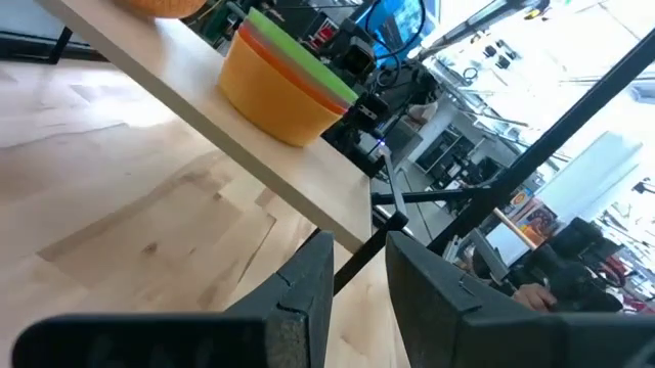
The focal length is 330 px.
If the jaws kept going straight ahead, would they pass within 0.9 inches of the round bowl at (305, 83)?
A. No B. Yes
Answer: A. No
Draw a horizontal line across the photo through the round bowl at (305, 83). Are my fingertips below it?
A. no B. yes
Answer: B. yes
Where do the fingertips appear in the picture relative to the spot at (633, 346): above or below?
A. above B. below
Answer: A. above
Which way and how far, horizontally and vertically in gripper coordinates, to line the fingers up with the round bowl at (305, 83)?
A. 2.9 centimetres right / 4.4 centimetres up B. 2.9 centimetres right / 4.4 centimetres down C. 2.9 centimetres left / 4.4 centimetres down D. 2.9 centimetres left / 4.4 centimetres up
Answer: D. 2.9 centimetres left / 4.4 centimetres up
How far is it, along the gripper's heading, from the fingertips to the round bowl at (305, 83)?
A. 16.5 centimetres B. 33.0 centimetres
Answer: A. 16.5 centimetres
